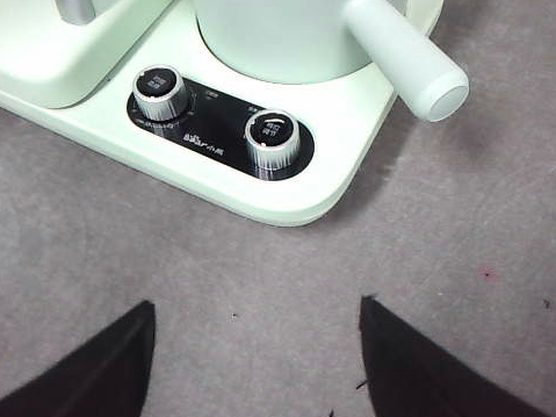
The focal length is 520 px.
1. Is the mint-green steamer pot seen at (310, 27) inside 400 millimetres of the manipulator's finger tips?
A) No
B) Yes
B
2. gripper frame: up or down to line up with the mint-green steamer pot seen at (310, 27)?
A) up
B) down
A
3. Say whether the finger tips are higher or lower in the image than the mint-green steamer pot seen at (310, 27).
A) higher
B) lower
B
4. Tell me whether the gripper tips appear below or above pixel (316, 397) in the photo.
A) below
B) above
B
